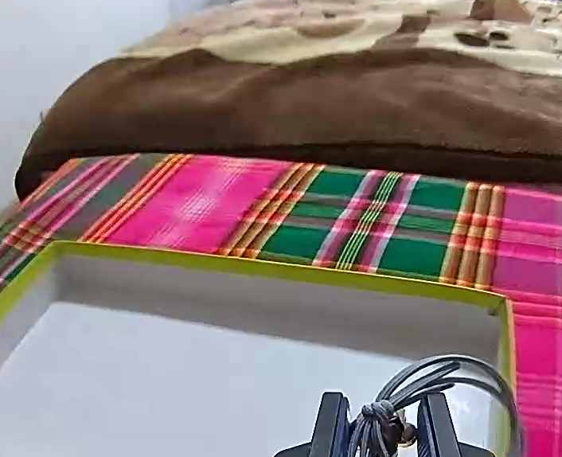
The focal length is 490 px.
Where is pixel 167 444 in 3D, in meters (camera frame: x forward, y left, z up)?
(0.202, 0.055, -0.094)

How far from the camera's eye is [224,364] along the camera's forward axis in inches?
9.34

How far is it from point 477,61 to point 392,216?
586 millimetres

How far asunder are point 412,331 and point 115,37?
75.97 inches

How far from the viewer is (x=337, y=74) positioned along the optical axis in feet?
2.474

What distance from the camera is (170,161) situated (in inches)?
17.64

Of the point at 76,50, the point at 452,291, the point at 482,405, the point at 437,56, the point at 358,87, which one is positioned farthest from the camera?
the point at 76,50

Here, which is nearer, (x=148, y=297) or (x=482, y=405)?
(x=482, y=405)

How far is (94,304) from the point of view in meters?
0.293

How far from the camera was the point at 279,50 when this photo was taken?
85.8 cm

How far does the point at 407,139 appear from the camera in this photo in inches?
25.03

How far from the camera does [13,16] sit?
4.427ft

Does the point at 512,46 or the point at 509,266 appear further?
the point at 512,46

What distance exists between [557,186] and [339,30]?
1.897 feet

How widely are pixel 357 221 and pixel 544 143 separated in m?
0.390

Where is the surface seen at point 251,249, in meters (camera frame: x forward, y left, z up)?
(0.316, 0.019, -0.013)

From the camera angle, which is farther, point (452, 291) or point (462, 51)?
point (462, 51)

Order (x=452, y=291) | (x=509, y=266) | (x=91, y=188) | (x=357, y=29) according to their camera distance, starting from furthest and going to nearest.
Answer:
(x=357, y=29) > (x=91, y=188) > (x=509, y=266) > (x=452, y=291)

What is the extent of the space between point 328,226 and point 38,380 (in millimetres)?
207

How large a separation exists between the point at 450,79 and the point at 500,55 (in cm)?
17.1

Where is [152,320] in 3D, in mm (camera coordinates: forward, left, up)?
(273, 75, -51)

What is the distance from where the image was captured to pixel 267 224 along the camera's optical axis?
33.6 cm

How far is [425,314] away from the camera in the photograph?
222 mm
